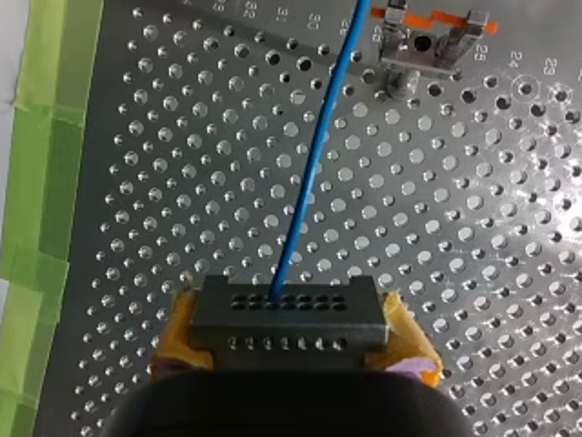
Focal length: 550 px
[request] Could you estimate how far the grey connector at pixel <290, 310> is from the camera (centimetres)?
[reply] It's about 12.0 cm away.
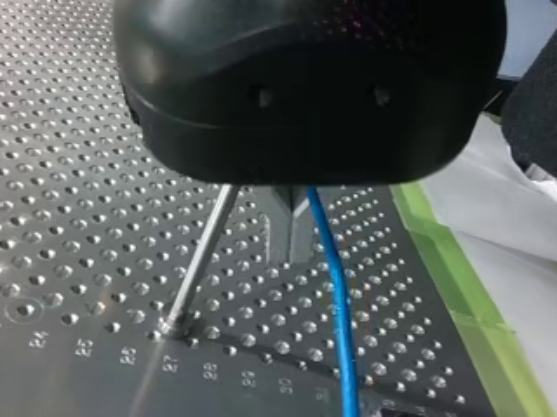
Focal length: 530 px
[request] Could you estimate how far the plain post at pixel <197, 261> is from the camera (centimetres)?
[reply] It's about 24.2 cm away.
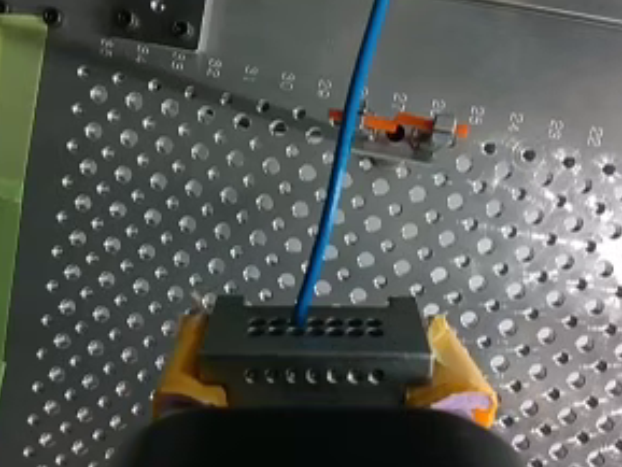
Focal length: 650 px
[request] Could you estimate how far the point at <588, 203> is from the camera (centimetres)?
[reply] It's about 33.5 cm away.
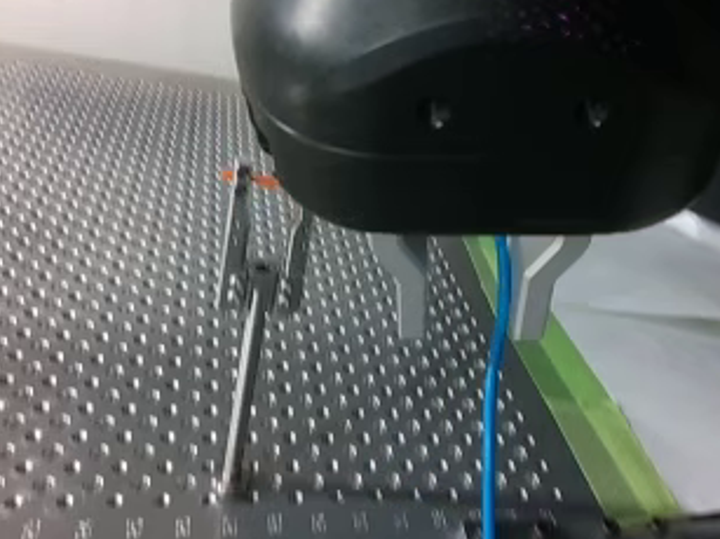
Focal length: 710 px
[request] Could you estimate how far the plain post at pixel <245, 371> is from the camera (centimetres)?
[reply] It's about 30.5 cm away.
